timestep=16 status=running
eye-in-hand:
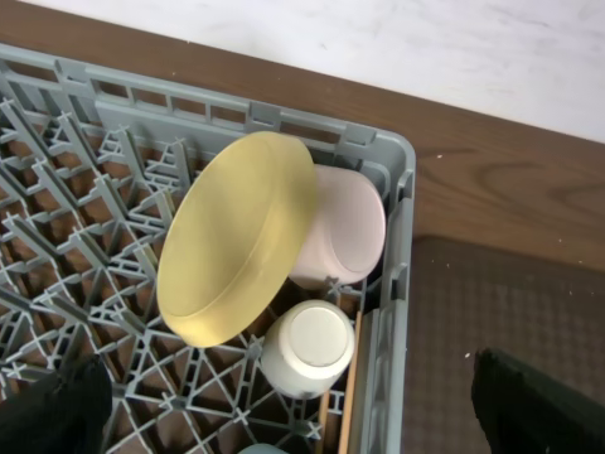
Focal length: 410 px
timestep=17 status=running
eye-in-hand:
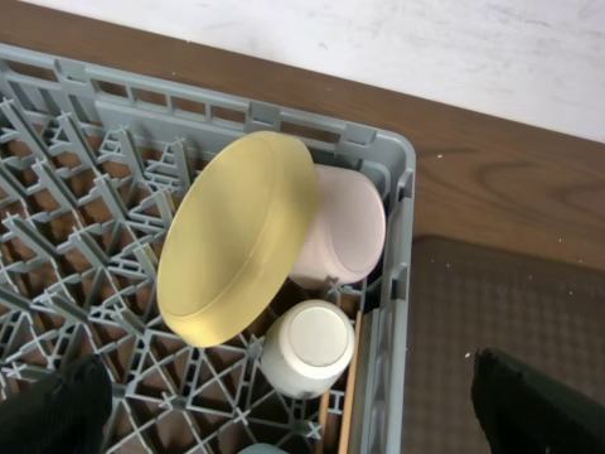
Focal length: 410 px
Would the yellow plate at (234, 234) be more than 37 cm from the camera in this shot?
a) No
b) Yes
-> a
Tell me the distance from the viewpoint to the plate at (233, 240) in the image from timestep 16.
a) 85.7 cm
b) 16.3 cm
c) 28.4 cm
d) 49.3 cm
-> c
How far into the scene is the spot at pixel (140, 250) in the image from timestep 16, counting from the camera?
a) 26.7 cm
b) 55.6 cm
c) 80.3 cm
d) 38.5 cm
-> d
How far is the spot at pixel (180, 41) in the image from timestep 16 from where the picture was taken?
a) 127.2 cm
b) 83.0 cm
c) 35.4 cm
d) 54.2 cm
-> d
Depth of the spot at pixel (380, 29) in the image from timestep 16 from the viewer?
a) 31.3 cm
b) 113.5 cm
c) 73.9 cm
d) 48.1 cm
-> d
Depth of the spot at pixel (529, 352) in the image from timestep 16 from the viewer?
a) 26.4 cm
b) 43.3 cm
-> b
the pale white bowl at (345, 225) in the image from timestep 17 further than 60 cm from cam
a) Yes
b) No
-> b
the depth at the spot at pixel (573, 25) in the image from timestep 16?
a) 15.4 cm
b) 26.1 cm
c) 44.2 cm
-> c
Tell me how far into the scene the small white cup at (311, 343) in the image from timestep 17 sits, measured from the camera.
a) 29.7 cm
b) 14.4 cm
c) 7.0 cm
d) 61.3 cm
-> a
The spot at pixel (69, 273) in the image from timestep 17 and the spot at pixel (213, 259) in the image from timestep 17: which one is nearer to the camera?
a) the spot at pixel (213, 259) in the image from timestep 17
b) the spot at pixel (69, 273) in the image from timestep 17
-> a
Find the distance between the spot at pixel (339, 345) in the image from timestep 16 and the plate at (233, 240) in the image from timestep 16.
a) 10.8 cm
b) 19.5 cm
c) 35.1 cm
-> a
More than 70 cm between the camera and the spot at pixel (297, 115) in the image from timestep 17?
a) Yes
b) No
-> b
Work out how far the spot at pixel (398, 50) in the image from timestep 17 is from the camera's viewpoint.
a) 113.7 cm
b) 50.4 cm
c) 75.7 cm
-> b
